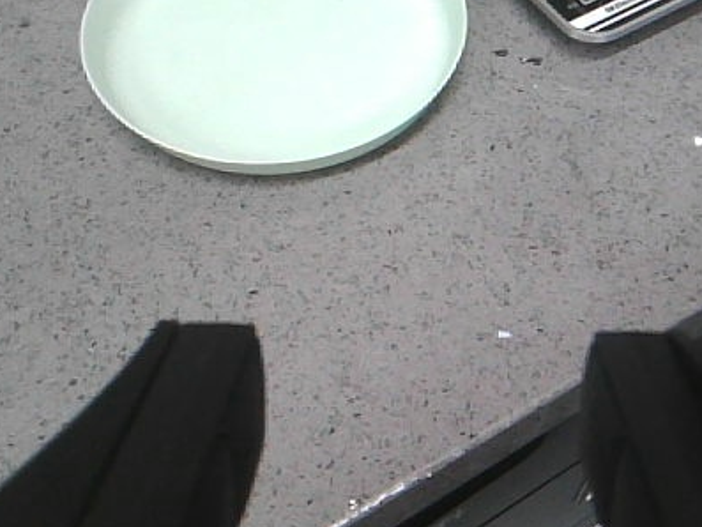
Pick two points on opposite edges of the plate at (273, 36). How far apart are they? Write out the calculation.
Real size: about 17.9 cm
Edge pixels: (80, 36), (464, 36)
Size in pixels = 464 - 80 = 384 px
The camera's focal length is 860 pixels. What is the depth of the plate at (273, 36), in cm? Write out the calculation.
Depth = focal length * real size / size in pixels = 860 * 17.9 / 384 = 40.1 cm
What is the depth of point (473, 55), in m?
0.431
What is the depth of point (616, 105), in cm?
41.4
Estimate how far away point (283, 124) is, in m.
0.396
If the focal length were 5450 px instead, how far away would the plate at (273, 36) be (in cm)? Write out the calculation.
Depth = focal length * real size / size in pixels = 5450 * 17.9 / 384 = 254.0 cm
